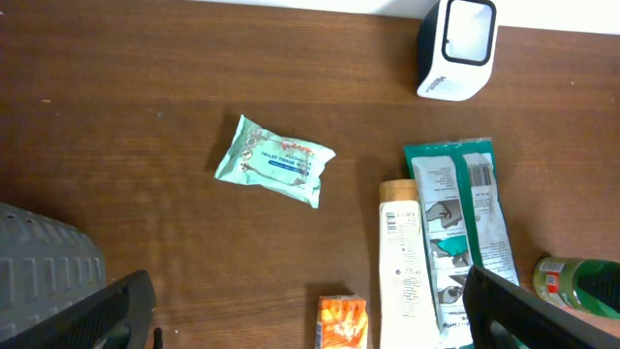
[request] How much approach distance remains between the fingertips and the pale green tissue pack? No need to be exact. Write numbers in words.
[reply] Twenty-seven centimetres
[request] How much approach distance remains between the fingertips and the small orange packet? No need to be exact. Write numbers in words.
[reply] Eighteen centimetres
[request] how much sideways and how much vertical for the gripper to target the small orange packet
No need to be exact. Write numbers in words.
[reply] Four centimetres to the right; twenty-three centimetres down
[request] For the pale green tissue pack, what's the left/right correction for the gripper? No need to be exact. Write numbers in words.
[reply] Four centimetres to the left
